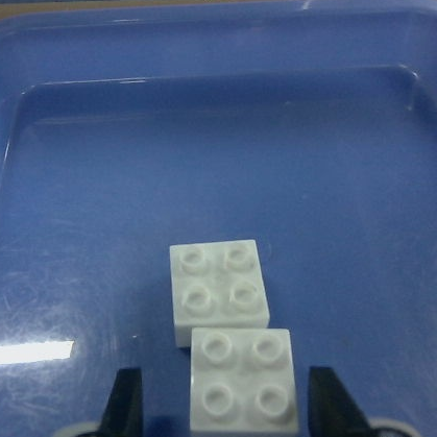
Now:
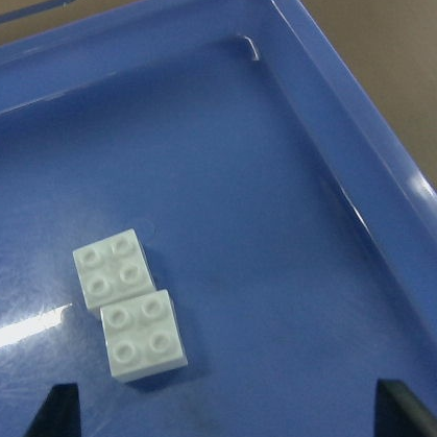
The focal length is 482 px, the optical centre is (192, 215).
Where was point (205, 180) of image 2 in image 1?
[346, 212]
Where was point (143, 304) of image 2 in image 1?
[255, 339]
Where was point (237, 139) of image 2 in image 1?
[392, 175]
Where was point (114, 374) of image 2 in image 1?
[193, 428]
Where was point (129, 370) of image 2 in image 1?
[217, 429]
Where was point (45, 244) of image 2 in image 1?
[129, 233]
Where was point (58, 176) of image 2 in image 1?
[164, 162]
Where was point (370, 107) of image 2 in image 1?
out of view
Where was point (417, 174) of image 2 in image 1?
out of view
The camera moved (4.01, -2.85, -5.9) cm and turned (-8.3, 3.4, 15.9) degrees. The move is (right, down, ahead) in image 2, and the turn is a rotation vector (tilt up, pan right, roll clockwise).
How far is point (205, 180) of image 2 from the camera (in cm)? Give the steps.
In image 1: (346, 212)
Lens distortion: small
With the camera's turn undone = (346, 212) rotated by (8.3, -3.4, -15.9) degrees = (301, 105)
Shift in x = 301 - 205 = 96 px
Pixels from centre = 301 - 192 = 109 px
Depth = (focal length * move right - pixels from centre * move ahead) / shift = (482 * 4.01 - 109 * (-5.9)) / 96 = (1932.82 - (-643.1)) / 96 = 2575.92 / 96 = 26.8 cm
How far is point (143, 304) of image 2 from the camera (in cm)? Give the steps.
In image 1: (255, 339)
Lens distortion: small
With the camera's turn undone = (255, 339) rotated by (8.3, -3.4, -15.9) degrees = (246, 250)
Shift in x = 246 - 143 = 103 px
Pixels from centre = 246 - 192 = 54 px
Depth = (focal length * move right - pixels from centre * move ahead) / shift = (482 * 4.01 - 54 * (-5.9)) / 103 = (1932.82 - (-318.6)) / 103 = 2251.42 / 103 = 21.9 cm
